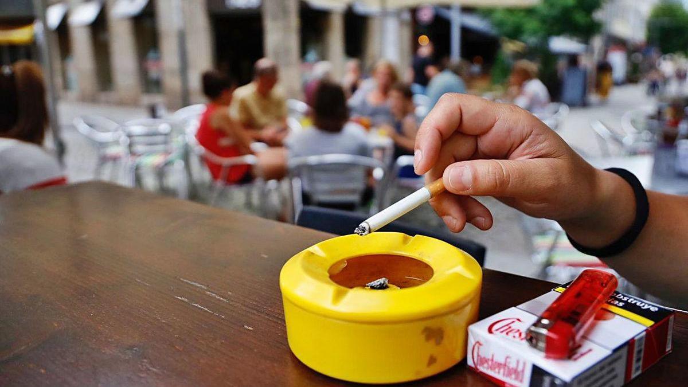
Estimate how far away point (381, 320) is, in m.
0.655
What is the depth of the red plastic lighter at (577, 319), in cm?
65.7
